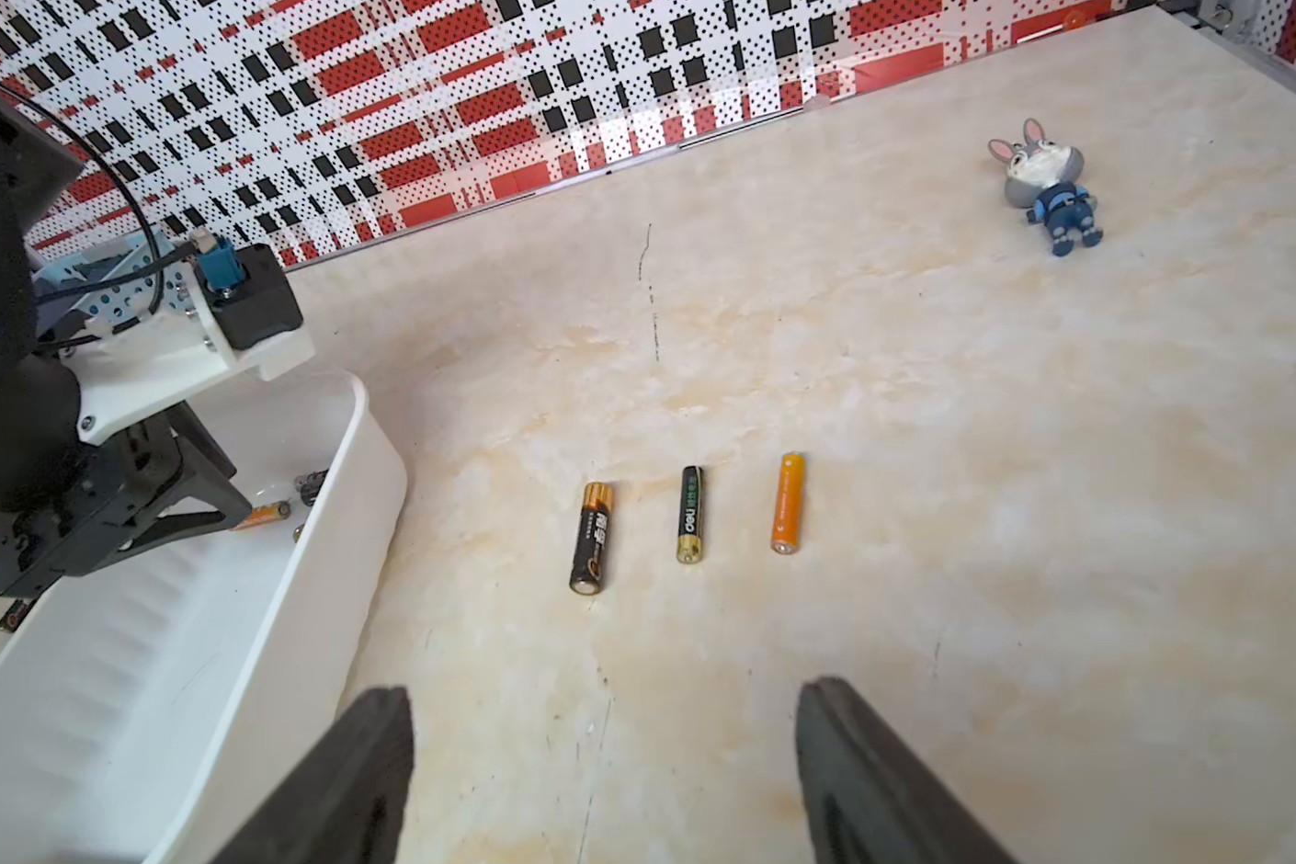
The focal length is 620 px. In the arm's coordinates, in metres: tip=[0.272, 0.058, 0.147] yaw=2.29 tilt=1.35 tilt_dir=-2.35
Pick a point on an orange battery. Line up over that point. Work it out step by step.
Orange battery: pixel (789, 505)
Going straight down, the gripper lands: below the image
Gap right in the image ≈ 0.040 m
Gap up in the image ≈ 0.130 m
Image right, in the arm's axes = (cos(yaw), sin(yaw)) = (cos(2.29), sin(2.29)) = (-0.659, 0.752)
Image up, in the arm's axes = (-sin(yaw), cos(yaw)) = (-0.752, -0.659)
Move = gap right × image right + gap up × image up = 0.040 × (-0.659, 0.752) + 0.130 × (-0.752, -0.659) = (-0.124, -0.056) m
Goal = tip + move = (0.272, 0.058) + (-0.124, -0.056) = (0.148, 0.002) m
Distance to move = √((-0.124)² + (-0.056)²) = 0.136 m
Lined up already (within 0.02 m)? 0.136 ≥ 0.02, so no
